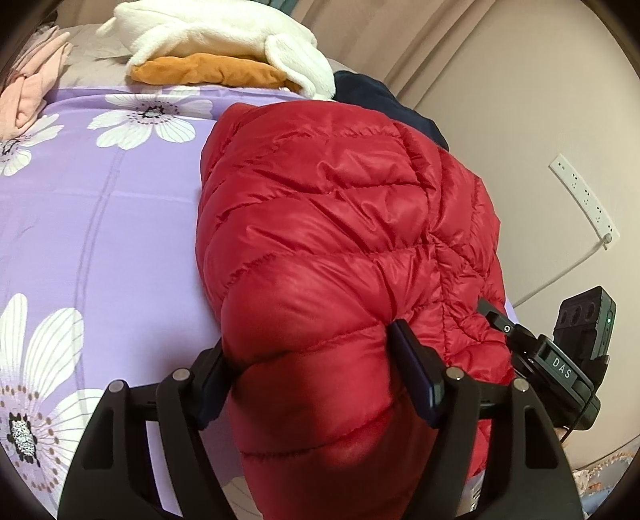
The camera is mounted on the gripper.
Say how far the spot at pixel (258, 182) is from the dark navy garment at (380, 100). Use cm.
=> 51.2
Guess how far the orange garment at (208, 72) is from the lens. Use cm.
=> 28.8
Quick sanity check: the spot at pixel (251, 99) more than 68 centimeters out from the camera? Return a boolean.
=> False
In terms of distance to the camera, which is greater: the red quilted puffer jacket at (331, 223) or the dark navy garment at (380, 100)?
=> dark navy garment
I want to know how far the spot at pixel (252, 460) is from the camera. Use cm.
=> 7.8
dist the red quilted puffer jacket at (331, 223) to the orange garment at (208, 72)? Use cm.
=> 40.6
